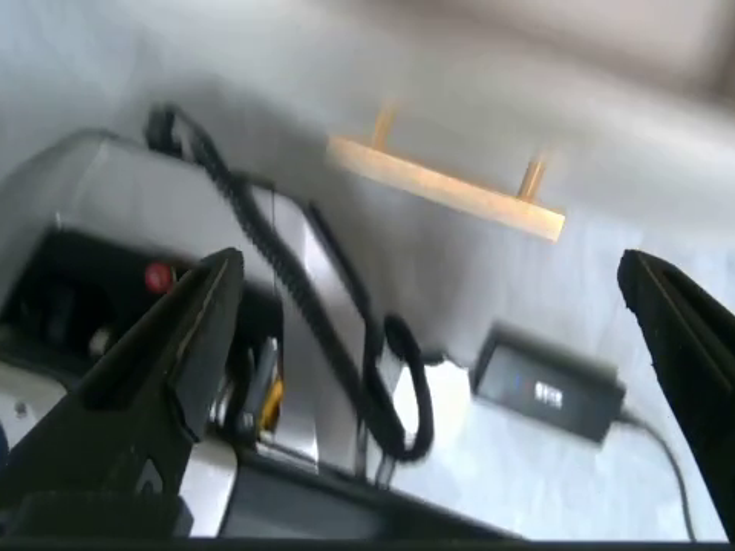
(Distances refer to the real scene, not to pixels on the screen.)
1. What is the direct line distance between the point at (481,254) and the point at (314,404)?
382mm.
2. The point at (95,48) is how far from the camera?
793mm.
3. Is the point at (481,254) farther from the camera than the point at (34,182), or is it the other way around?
The point at (481,254).
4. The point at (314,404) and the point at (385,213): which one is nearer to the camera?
The point at (314,404).
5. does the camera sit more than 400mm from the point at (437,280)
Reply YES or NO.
YES.
